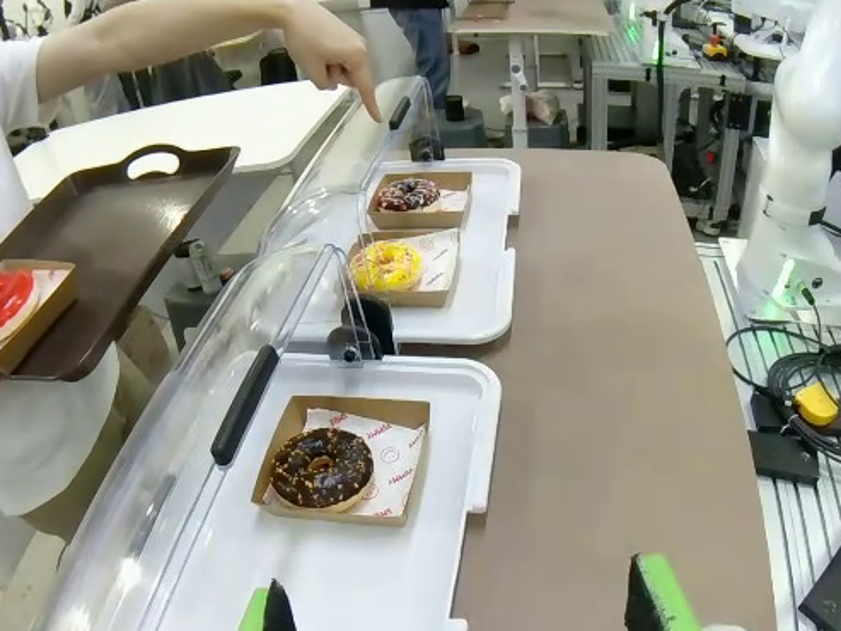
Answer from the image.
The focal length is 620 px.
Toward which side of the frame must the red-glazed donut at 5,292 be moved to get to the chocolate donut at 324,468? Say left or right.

right

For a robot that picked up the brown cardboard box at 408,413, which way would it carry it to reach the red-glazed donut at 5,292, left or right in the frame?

left

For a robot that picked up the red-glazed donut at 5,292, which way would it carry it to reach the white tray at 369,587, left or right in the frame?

right

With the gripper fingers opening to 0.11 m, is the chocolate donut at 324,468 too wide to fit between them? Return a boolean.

false

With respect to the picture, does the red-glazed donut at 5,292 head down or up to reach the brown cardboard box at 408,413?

down

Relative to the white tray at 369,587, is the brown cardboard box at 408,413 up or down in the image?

up

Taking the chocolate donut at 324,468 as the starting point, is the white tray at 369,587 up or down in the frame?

down

